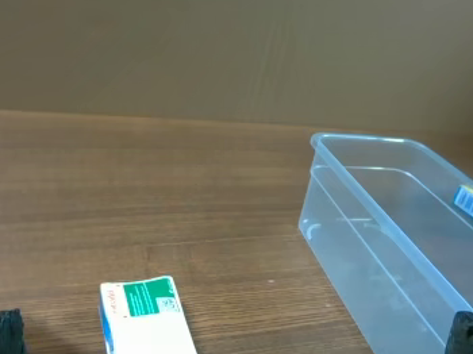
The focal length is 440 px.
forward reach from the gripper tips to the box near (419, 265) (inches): 5.9
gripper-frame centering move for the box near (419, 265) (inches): 4.4 right and 3.8 down
